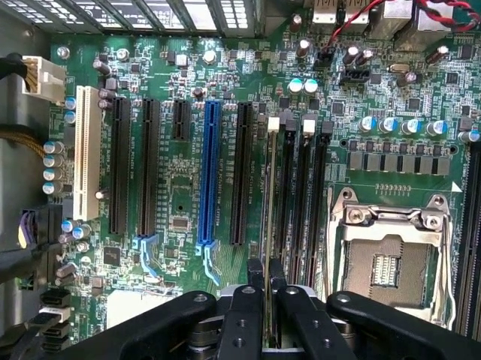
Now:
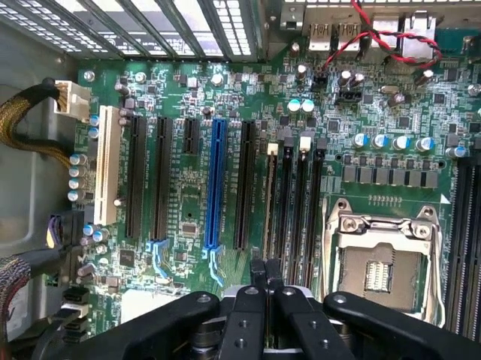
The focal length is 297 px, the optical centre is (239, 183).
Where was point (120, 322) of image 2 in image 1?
[106, 325]
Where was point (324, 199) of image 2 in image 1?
[328, 189]
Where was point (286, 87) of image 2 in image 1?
[286, 65]
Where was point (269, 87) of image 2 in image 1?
[267, 65]
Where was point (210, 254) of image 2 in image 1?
[205, 251]
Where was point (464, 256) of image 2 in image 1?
[475, 247]
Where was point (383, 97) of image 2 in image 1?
[392, 76]
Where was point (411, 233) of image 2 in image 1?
[421, 224]
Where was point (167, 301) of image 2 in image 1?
[161, 301]
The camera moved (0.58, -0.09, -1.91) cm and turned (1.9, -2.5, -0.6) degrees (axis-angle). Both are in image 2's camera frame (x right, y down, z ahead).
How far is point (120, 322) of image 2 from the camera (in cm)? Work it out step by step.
Match in image 1: (106, 325)
Lens distortion: small
Corrected for the turn = (106, 325) rotated by (-1.9, 2.5, 0.6) degrees = (118, 333)
Disparity in y = 333 - 322 = 11 px
Pixels from centre = 333 - 183 = 150 px
Depth = (focal length · move down - pixels from centre · move ahead) / disparity = (297 · (-0.09) - 150 · (-1.91)) / 11 = (-26.73 - (-286.5)) / 11 = 259.77 / 11 = 23.6 cm
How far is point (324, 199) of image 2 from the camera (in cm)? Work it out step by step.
Match in image 1: (328, 189)
Lens distortion: small
Corrected for the turn = (328, 189) rotated by (-1.9, 2.5, 0.6) degrees = (342, 200)
Disparity in x = 342 - 324 = 18 px
Pixels from centre = 342 - 239 = 103 px
Depth = (focal length · move right - pixels from centre · move ahead) / disparity = (297 · 0.58 - 103 · (-1.91)) / 18 = (172.26 - (-196.73)) / 18 = 368.99 / 18 = 20.5 cm
